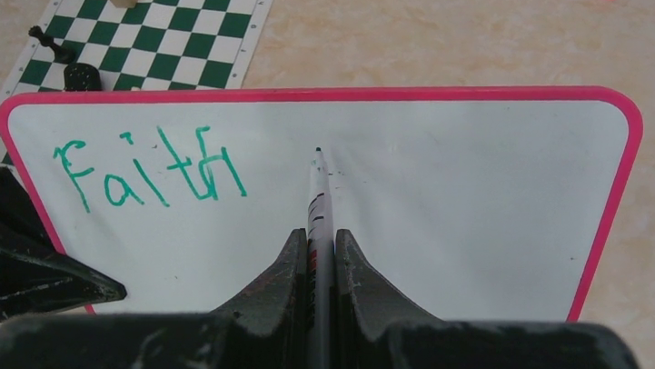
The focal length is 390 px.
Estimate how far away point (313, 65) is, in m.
0.468
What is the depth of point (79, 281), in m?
0.270
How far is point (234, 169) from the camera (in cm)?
22.3
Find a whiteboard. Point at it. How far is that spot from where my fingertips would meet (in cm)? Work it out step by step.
Where the fingertips would meet: pixel (325, 237), depth ≈ 14.9 cm
Whiteboard: pixel (479, 176), depth ≈ 20.3 cm
Forward = object depth − fingertip depth = 20.3 − 14.9 = 5.4 cm
Right of the fingertips ≈ 7.8 cm
Down from the fingertips ≈ -2.4 cm
Straight-line distance = √(forward² + right² + down²) = √(5.4² + 7.8² + (-2.4)²) = 9.8 cm
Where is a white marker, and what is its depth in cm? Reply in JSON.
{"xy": [321, 216], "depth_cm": 14.8}
